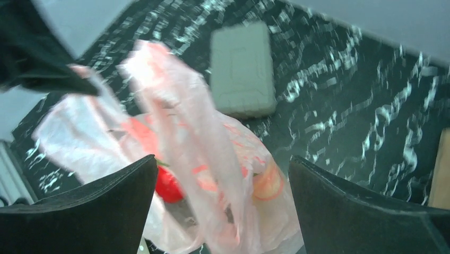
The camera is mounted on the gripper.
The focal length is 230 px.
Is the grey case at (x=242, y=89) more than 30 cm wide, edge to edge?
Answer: No
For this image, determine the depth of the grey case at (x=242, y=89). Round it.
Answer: 43 cm
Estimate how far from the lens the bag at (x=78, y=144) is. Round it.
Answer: 28 cm
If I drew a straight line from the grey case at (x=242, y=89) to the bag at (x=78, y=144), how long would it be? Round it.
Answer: 27 cm
